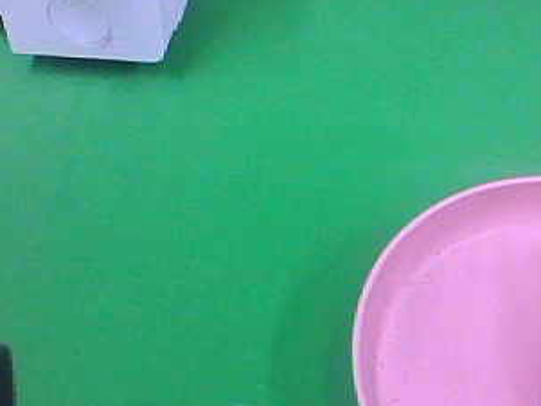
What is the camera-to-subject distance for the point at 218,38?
0.563 metres

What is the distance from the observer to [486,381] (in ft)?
1.308

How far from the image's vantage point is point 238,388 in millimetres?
401

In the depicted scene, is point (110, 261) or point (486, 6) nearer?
point (110, 261)

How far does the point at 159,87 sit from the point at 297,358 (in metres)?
0.202

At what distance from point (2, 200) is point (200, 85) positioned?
0.134m

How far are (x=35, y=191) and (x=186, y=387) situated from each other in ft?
0.479

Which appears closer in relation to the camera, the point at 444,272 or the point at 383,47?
the point at 444,272

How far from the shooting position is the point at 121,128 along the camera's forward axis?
1.674 feet

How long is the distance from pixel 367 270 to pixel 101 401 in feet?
0.461

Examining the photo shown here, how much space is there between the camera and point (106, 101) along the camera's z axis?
526 mm

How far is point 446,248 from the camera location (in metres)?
0.434

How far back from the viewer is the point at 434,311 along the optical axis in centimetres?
41.8

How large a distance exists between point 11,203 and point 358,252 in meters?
0.183

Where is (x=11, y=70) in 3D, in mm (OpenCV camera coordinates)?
(-156, -80, 545)

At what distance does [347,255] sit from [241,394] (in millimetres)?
93

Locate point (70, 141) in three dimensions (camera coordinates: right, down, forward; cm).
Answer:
(-11.1, -3.5, 50.4)

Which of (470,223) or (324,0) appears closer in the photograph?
(470,223)

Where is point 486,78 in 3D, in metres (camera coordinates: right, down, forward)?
(0.130, -0.075, 0.537)

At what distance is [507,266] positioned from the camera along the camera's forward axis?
0.436 metres

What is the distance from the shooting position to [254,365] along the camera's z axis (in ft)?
1.343
